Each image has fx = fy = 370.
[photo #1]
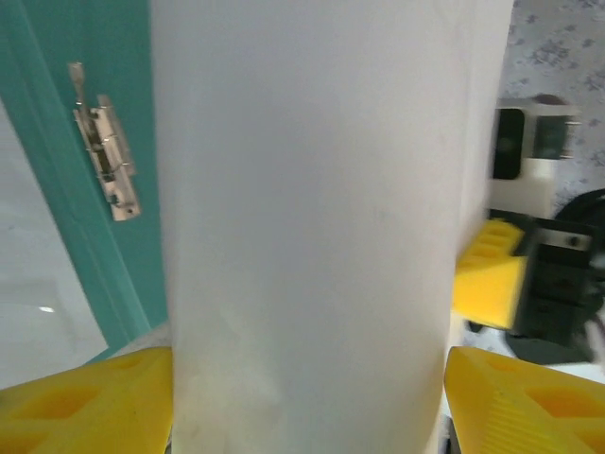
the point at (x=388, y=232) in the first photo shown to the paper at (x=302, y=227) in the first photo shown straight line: 19 mm
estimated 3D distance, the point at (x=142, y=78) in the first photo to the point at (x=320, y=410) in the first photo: 378 mm
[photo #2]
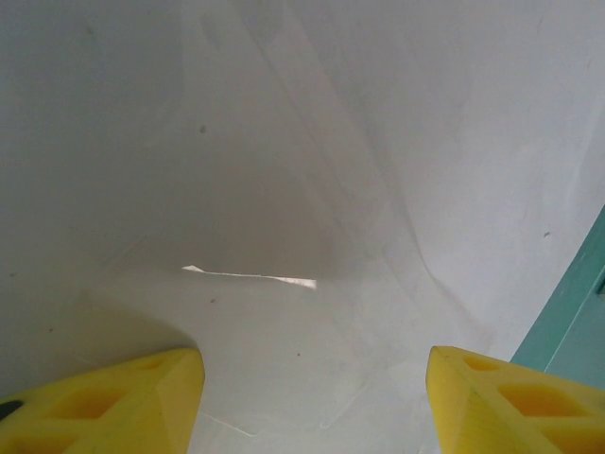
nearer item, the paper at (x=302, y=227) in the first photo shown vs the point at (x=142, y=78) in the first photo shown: the paper at (x=302, y=227) in the first photo shown
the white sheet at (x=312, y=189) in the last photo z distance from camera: 89 mm
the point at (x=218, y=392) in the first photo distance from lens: 82 mm
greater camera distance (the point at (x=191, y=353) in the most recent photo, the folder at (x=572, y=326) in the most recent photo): the folder at (x=572, y=326) in the most recent photo
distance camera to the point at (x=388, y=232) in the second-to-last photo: 82 mm
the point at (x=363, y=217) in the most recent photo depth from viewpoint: 99 mm
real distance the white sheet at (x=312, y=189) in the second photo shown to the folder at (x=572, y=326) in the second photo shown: 187 mm
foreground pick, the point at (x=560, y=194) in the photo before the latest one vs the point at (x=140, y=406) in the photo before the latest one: the point at (x=140, y=406) in the photo before the latest one
